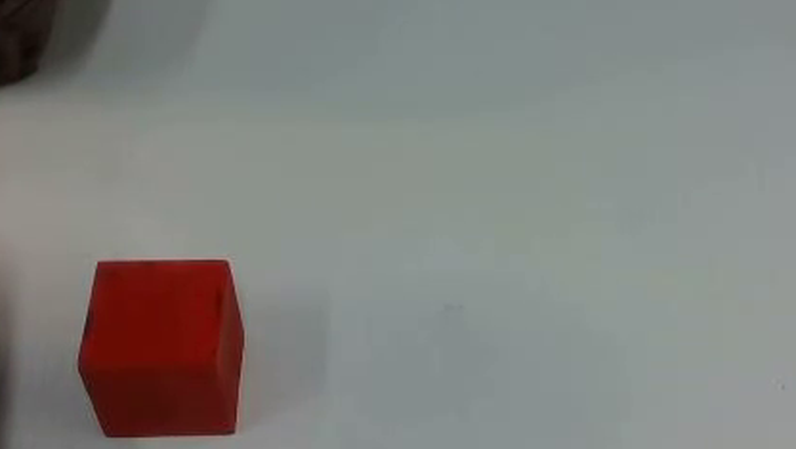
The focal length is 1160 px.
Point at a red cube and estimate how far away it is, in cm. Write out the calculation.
Pixel: (159, 363)
Edge pixels: (161, 262), (161, 434)
Span in the image = 434 − 262 = 172 px
Actual span ≈ 6.5 cm
Depth = focal length × actual span ÷ span in the image = 1160 × 6.5 ÷ 172 = 43.8 cm
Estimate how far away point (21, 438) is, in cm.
44.3
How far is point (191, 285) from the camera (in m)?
0.422
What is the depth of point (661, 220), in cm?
51.0
